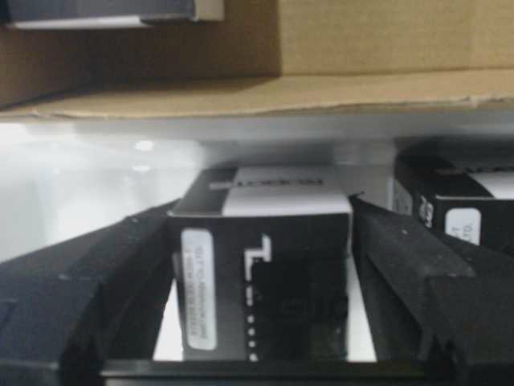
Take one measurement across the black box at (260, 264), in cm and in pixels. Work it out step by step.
Physical size ≈ 4.4 cm
Endpoints: (174, 264), (344, 264)
Size in the image = 344 - 174 = 170 px
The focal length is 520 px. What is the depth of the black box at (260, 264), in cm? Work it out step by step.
Distance from the camera = focal length * physical size / size in the image = 520 * 4.4 / 170 = 13.5 cm
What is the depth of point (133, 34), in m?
0.178
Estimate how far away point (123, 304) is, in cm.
10.4
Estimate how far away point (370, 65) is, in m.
0.177
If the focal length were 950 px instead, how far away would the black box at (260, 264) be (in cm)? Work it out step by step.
Distance from the camera = focal length * physical size / size in the image = 950 * 4.4 / 170 = 24.6 cm
